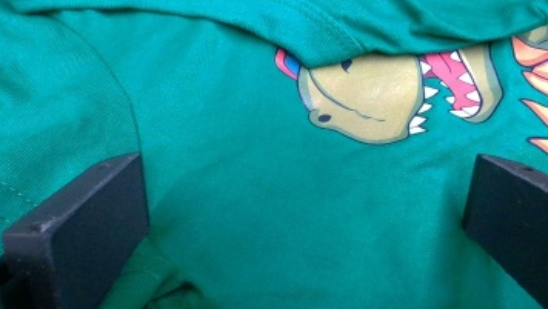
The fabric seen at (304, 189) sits 4 inches from the camera.
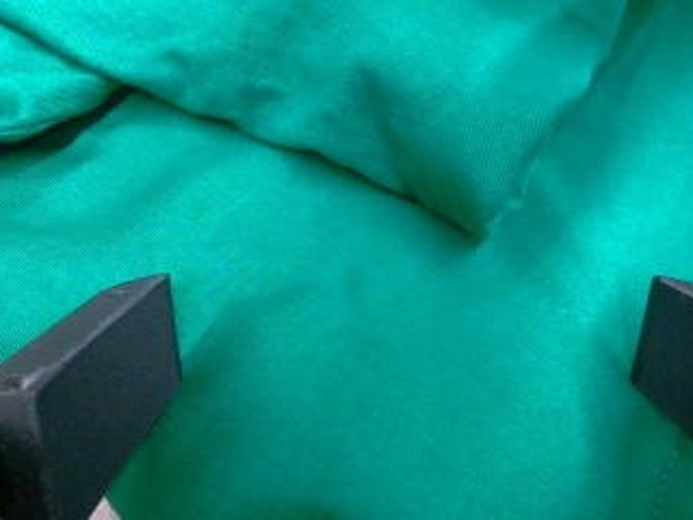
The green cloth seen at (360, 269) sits 4 inches from the camera.
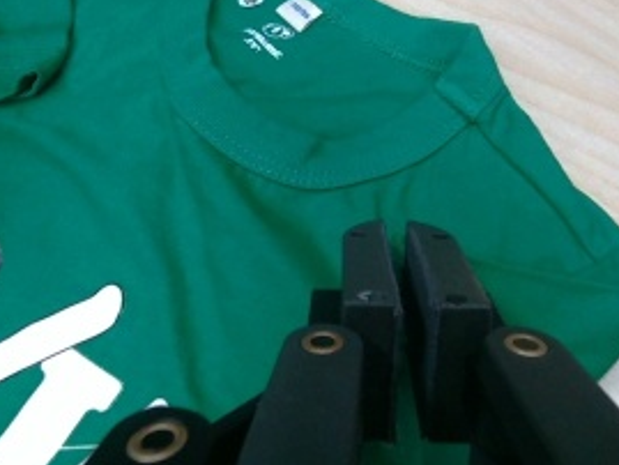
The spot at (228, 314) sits 5 inches from the camera.
